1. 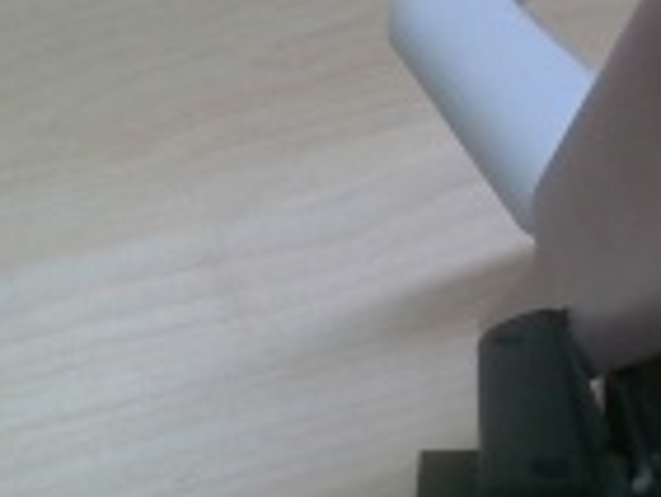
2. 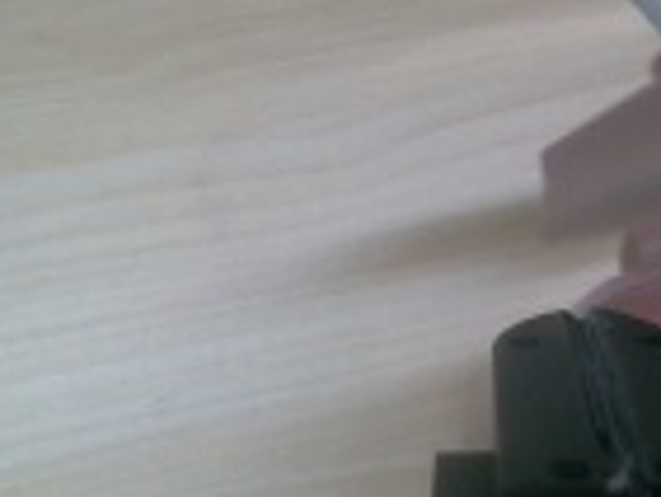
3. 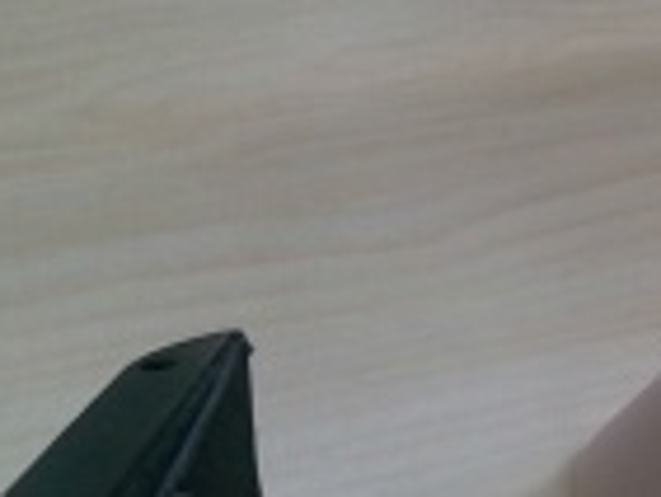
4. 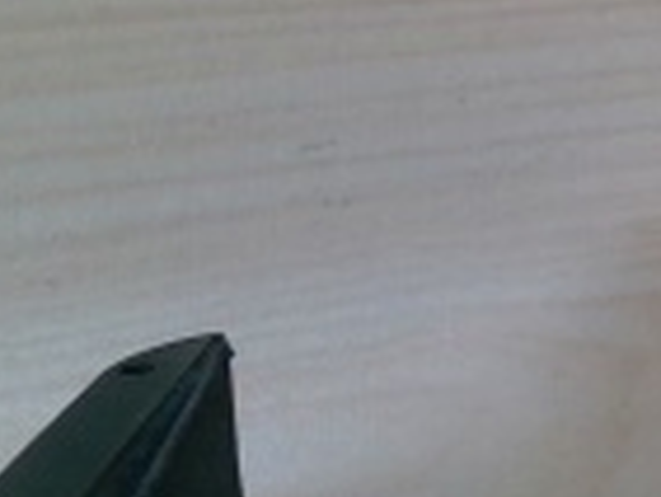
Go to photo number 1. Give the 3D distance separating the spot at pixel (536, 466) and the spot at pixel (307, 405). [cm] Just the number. 24.6
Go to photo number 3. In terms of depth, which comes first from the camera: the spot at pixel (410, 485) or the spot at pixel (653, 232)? spot at pixel (410, 485)
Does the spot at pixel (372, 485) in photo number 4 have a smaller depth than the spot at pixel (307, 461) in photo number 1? Yes
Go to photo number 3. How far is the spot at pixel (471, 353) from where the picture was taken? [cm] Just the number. 28.5
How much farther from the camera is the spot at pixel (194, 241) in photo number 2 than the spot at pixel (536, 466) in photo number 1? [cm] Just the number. 24.3
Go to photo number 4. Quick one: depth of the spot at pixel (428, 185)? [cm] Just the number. 17.9
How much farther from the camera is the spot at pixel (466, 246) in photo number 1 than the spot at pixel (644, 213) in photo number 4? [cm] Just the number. 15.0
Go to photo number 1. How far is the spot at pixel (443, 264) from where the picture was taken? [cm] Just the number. 33.1
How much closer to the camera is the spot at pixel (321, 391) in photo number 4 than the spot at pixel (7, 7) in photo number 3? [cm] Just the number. 15.1
